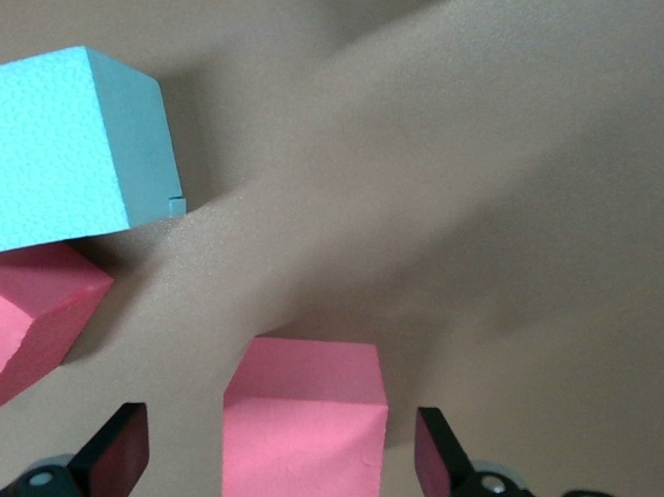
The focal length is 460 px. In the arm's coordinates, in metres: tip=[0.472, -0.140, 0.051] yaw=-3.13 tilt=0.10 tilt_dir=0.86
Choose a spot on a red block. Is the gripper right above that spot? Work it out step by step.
Red block: pixel (305, 436)
Spot straight below the gripper: (282, 429)
Offset right in the image ≈ 0.008 m
Offset up in the image ≈ -0.003 m
Image right, in the arm's axes = (cos(yaw), sin(yaw)) = (cos(-3.13), sin(-3.13)) = (-1.000, -0.012)
Image up, in the arm's axes = (-sin(yaw), cos(yaw)) = (0.012, -1.000)
Move = offset right · image right + offset up · image up = 0.008 · (-1.000, -0.012) + (-0.003) · (0.012, -1.000) = (-0.008, 0.003) m
Goal = tip + move = (0.472, -0.140) + (-0.008, 0.003) = (0.464, -0.137) m
Length of the move = √((-0.008)² + 0.003²) = 0.009 m
Lined up (within 0.02 m)? 0.009 < 0.02, so yes
